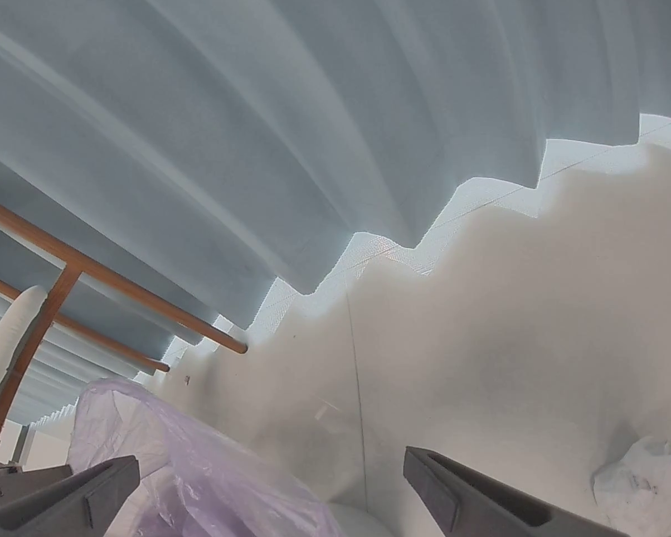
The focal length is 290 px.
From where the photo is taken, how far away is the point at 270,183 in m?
0.44

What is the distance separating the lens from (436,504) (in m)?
0.07

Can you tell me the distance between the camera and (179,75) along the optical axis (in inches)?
12.19

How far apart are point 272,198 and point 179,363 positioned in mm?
594

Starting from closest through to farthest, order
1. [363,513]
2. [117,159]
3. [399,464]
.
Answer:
[363,513] < [399,464] < [117,159]

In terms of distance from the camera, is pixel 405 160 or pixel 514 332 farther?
pixel 405 160

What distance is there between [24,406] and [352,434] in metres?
2.47

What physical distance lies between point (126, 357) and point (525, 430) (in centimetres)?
90.4

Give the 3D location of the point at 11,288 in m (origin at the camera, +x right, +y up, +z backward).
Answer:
(-0.732, -0.009, -0.403)

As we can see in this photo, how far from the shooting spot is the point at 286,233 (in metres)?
0.48

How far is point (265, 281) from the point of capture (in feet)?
2.05

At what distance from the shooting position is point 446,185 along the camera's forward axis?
1.642 feet

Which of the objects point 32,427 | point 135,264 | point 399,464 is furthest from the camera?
point 32,427

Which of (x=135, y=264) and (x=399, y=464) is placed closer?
(x=399, y=464)

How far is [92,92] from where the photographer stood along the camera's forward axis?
0.803 feet

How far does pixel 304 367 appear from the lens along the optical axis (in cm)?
50.3

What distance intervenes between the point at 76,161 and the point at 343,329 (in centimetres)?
52.9

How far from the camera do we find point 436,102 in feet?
1.34

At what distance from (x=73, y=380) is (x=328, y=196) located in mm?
1213

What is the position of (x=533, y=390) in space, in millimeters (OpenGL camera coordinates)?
(244, -132, -301)

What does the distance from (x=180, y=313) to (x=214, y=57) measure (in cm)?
43.1

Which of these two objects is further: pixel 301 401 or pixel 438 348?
pixel 301 401

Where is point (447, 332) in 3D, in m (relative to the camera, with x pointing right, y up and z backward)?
(0.164, -0.088, -0.409)
